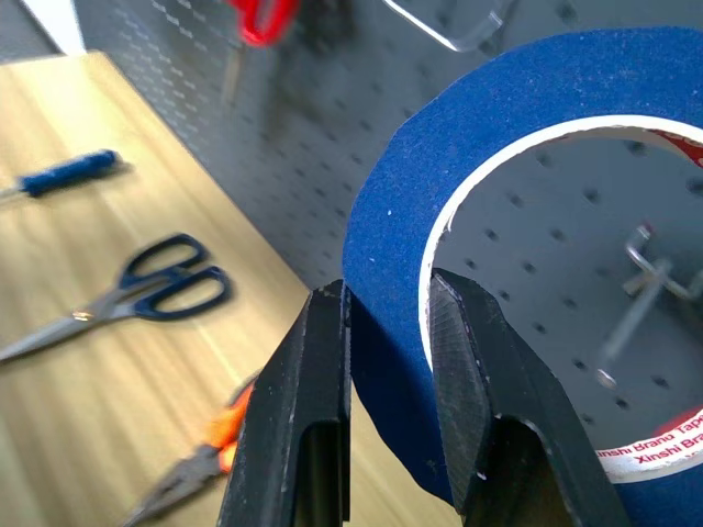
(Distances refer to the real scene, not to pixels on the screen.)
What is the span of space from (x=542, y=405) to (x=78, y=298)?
373mm

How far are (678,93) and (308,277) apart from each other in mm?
337

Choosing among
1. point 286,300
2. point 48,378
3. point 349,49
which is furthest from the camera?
point 286,300

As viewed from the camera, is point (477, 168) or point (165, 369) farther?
point (165, 369)

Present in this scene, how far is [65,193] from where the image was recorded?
0.41 meters

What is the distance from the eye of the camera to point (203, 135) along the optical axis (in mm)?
457

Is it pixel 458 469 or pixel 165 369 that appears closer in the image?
pixel 458 469

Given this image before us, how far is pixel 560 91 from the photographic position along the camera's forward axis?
95 millimetres

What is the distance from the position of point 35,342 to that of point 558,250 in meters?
0.35

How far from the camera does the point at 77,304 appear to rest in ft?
1.12

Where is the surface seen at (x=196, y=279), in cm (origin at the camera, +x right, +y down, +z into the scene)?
(-12.9, 1.5, 37.7)

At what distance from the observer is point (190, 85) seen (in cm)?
43.7

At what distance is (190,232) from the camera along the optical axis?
16.09 inches

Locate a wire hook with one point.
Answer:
(656, 279)

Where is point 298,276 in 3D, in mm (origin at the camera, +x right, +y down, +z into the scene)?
(-44, 13, 417)

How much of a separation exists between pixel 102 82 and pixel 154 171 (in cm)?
17.9

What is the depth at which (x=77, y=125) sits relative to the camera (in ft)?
1.55

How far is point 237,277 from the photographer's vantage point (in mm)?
387
